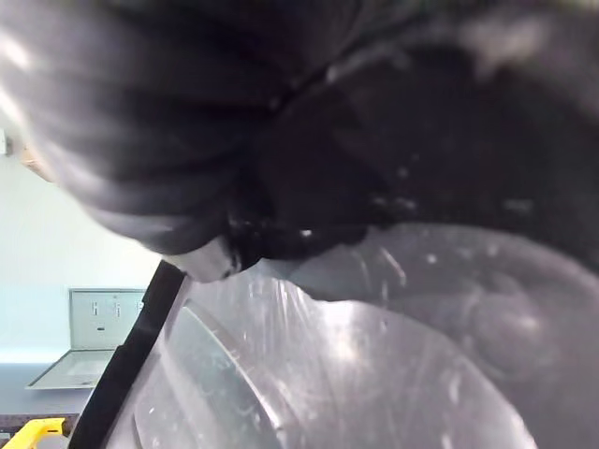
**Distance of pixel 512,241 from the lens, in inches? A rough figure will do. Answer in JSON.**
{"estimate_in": 3}

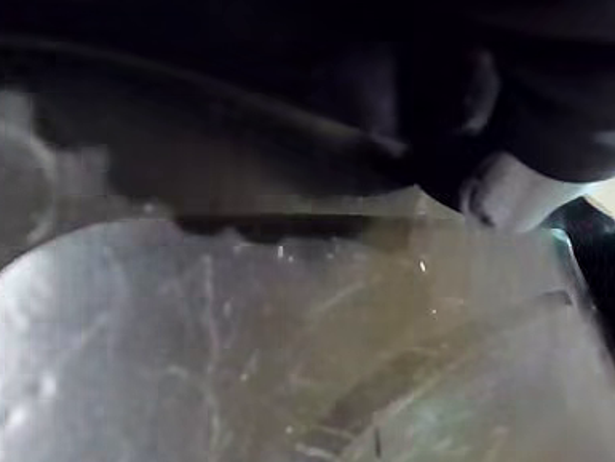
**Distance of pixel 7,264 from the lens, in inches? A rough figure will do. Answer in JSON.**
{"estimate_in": 3}

